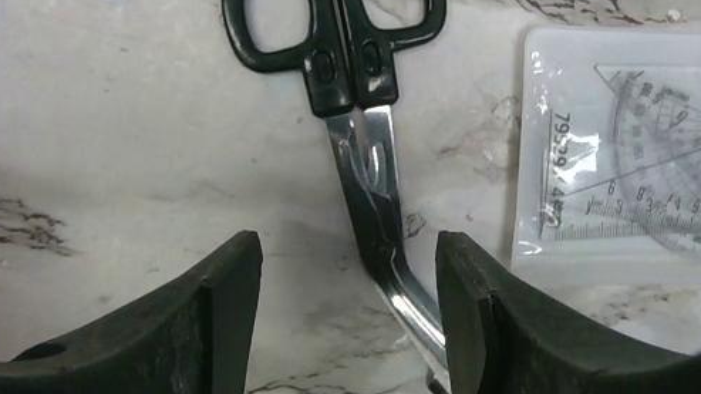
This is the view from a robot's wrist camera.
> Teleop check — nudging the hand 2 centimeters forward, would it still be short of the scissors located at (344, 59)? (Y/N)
Y.
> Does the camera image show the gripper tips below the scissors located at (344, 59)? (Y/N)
Y.
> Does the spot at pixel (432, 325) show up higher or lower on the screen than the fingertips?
Lower.
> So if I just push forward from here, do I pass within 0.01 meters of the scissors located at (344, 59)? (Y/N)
N.
